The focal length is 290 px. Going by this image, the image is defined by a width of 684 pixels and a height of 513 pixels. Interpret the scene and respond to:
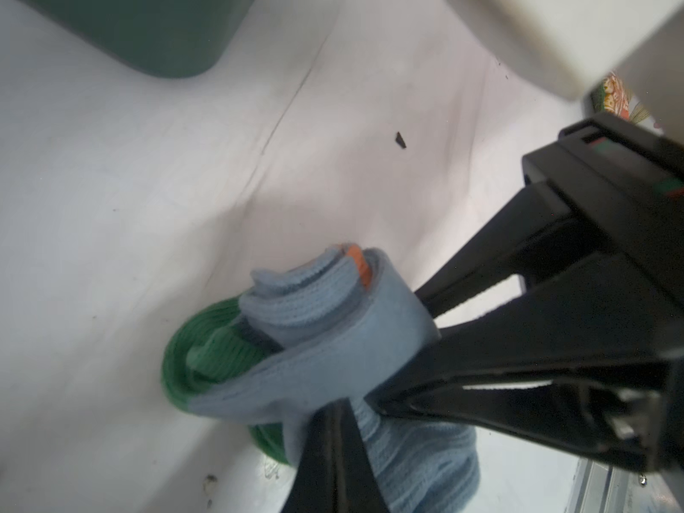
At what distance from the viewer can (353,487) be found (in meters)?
0.063

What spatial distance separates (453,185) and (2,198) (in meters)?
0.212

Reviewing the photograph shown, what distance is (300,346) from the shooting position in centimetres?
7.7

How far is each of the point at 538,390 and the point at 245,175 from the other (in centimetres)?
12.9

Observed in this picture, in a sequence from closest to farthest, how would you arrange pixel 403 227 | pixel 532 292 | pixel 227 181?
pixel 532 292, pixel 227 181, pixel 403 227

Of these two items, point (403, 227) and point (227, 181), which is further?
point (403, 227)

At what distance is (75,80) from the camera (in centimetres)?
9.3

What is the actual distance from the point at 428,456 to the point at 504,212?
0.252 ft

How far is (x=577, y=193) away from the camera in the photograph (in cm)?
7.9

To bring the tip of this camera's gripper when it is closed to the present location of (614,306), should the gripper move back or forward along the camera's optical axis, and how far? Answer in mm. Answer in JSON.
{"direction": "back", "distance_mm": 36}

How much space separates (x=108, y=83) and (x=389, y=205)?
13.0cm

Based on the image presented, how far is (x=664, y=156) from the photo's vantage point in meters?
0.074

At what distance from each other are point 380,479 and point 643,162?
0.111 m

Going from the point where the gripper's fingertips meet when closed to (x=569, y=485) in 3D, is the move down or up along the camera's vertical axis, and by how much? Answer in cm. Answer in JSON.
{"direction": "down", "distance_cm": 10.5}

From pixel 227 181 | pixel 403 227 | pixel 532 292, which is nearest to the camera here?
pixel 532 292

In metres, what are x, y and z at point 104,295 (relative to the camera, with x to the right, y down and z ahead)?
(-0.075, 0.011, 0.089)

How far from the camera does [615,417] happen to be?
0.079m

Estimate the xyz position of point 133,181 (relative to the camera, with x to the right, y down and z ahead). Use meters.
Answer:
(-0.072, -0.024, 0.097)

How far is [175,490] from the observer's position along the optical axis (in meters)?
0.094

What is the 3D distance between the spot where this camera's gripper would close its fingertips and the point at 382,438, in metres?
0.018

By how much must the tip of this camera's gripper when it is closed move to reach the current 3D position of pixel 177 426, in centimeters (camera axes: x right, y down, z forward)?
(-5.2, 0.5, 0.1)

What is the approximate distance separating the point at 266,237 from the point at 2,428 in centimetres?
8.9

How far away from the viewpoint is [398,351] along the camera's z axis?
85mm

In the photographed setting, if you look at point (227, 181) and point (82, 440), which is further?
point (227, 181)

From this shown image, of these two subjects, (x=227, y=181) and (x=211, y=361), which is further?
(x=227, y=181)

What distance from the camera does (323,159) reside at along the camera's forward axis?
14.2cm

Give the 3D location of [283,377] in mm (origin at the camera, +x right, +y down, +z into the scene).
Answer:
(-15, 29, 75)
